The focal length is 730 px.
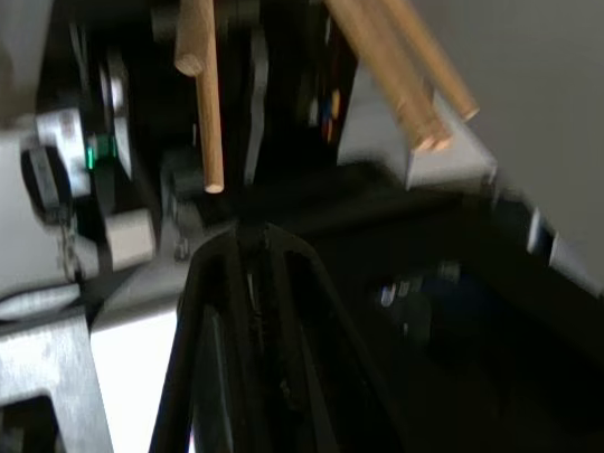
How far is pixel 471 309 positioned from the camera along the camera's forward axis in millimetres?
390

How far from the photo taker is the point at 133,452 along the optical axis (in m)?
0.433

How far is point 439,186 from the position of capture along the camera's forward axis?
484mm

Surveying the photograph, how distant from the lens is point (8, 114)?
24.46 inches
